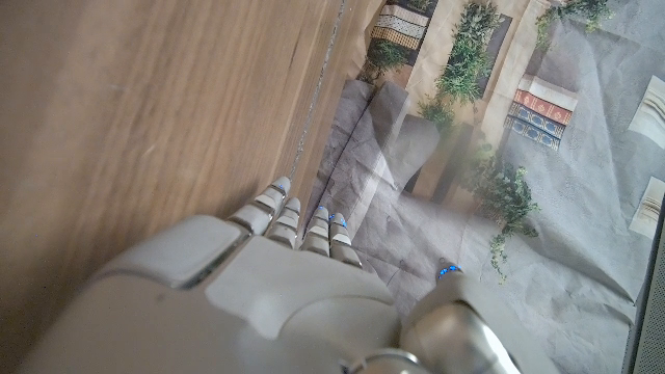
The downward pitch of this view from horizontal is 3°.
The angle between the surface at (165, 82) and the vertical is 90°.
